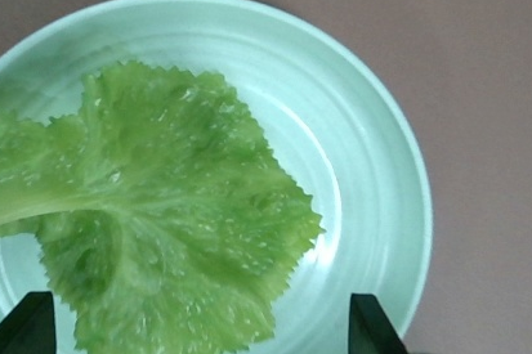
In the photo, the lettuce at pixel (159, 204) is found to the left of the gripper.
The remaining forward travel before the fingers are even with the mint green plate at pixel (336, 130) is 4.6 cm.
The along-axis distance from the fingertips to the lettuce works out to 3.1 cm.
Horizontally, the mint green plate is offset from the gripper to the right.
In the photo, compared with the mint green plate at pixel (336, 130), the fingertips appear lower.
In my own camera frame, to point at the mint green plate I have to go up.
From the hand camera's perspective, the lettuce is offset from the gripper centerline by 3.2 cm up.
